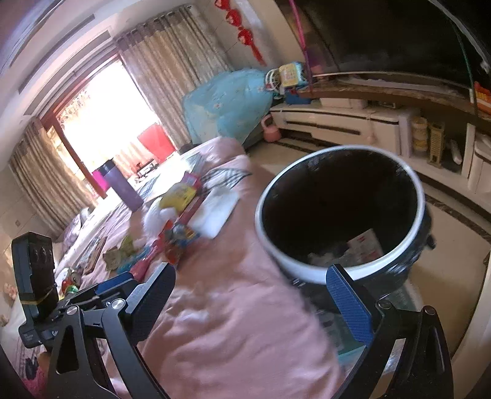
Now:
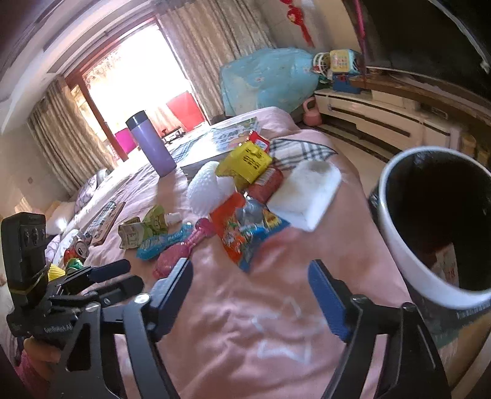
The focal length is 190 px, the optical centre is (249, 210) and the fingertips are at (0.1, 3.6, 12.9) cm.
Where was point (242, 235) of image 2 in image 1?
[173, 247]
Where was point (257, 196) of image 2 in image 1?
[183, 219]
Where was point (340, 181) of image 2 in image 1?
[238, 199]
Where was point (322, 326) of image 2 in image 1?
[214, 297]
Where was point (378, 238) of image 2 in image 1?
[252, 236]
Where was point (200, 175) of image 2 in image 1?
[151, 209]
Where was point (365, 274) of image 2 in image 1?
[240, 262]
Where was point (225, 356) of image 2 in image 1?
[163, 322]
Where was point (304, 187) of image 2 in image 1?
[207, 209]
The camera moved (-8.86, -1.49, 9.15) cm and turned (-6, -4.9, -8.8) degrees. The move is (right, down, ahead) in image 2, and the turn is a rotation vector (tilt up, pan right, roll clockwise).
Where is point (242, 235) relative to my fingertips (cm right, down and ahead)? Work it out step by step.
In image 1: (173, 247)
Lens distortion: too large to triangulate
Depth by eye ≈ 18.3 cm
Right of the camera = (x − centre x) × depth / focal length = (242 − 249) × 18.3 / 190 = -0.7 cm
Down from the camera = (y − centre y) × depth / focal length = (235 − 210) × 18.3 / 190 = 2.4 cm
Offset = (right, down, depth) − fingertips = (-0.7, 2.4, 18.3) − (0.1, 3.6, 12.9) = (-0.8, -1.2, 5.4) cm
Between the fingers? no
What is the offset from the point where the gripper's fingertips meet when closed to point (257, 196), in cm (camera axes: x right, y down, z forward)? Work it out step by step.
In image 1: (183, 219)
Lens distortion: small
Corrected for the turn = (183, 219) rotated by (6, 4.9, 8.8) degrees = (201, 190)
Parallax in x = 201 − 257 = -56 px
Pixels from centre = 201 − 249 = -48 px
Depth = (focal length × move right − pixels from centre × move ahead) / parallax = (190 × (-8.86) − (-48) × 9.15) / (-56) = (-1683.4 − (-439.2)) / (-56) = -1244.2 / (-56) = 22.2 cm
Right of the camera = (x − centre x) × depth / focal length = (257 − 249) × 22.2 / 190 = 0.9 cm
Down from the camera = (y − centre y) × depth / focal length = (196 − 210) × 22.2 / 190 = -1.6 cm
Offset = (right, down, depth) − fingertips = (0.9, -1.6, 22.2) − (0.1, 3.6, 12.9) = (0.8, -5.2, 9.3) cm
Between the fingers? no
